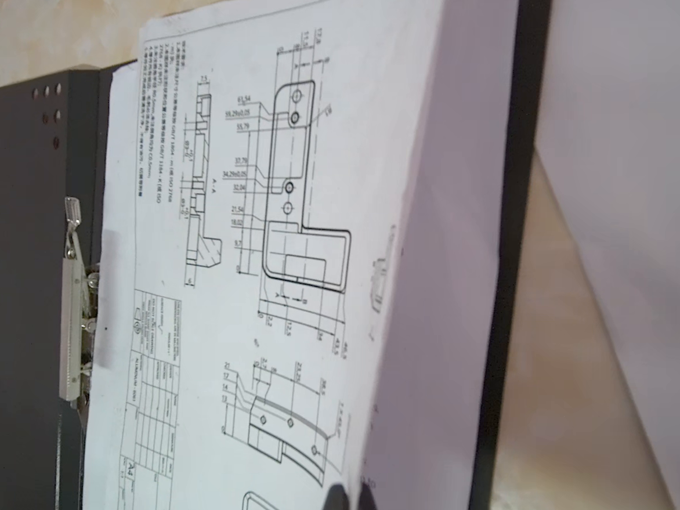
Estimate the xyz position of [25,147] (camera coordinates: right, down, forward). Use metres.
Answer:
(-0.208, -0.066, 0.268)

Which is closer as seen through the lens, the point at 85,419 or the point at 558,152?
the point at 558,152

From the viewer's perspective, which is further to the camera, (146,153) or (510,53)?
(146,153)

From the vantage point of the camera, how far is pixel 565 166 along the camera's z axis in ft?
0.357

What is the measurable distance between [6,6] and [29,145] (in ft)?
0.379

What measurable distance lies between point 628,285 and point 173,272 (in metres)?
0.177

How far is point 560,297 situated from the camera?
108mm

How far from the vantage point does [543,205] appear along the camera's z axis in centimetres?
11.1

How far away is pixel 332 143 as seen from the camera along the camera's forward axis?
143 mm

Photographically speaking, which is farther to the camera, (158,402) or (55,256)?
(55,256)

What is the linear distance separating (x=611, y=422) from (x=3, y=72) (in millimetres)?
418

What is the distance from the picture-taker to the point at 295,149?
0.152 meters

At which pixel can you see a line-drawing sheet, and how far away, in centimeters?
[245,296], 16.3 centimeters

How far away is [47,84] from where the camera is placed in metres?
0.253

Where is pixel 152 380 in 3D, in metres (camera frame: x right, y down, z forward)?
(-0.093, 0.059, 0.191)

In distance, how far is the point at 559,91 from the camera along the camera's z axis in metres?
0.111

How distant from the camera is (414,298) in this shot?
0.126 m

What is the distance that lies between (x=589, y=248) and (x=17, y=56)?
0.374 metres
